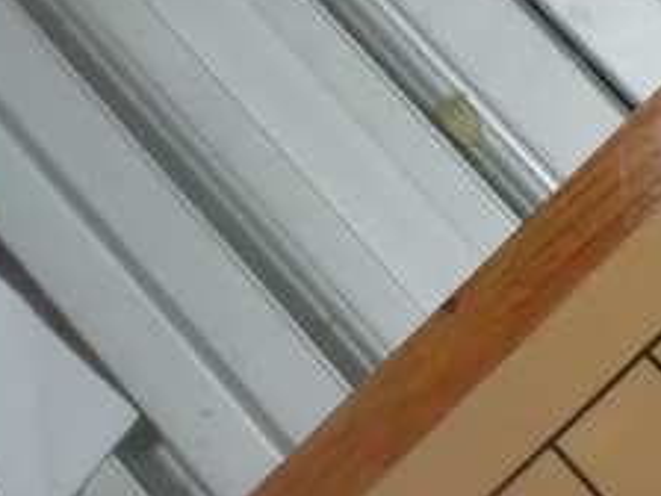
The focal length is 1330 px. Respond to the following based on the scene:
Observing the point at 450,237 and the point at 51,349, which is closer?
the point at 450,237

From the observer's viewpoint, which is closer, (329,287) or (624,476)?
(624,476)

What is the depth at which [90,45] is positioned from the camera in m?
0.275

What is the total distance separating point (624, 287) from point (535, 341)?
18 mm

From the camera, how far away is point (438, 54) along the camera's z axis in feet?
0.809

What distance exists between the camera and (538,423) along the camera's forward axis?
23.2 centimetres

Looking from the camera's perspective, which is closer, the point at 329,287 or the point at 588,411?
the point at 588,411

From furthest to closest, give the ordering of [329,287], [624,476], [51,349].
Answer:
[51,349] > [329,287] > [624,476]

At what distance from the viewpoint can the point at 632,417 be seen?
22.5cm

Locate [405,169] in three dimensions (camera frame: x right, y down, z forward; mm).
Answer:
(14, -14, 248)

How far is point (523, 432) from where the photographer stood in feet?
0.763

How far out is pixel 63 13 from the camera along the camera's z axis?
0.277 m

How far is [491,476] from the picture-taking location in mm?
235

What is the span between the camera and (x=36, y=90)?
279 mm

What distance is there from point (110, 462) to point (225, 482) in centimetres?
2.5

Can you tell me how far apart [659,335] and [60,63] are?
13.1 cm

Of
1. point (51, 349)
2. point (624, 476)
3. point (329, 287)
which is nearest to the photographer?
point (624, 476)

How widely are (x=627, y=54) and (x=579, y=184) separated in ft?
0.081

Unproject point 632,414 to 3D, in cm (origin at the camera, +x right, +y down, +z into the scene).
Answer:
(5.2, 2.9, 22.5)

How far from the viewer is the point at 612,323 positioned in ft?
0.744

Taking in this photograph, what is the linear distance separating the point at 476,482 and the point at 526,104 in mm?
68

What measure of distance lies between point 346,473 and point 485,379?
0.032 metres

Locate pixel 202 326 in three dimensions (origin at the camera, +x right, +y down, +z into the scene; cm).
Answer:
(-2.4, 1.5, 26.3)
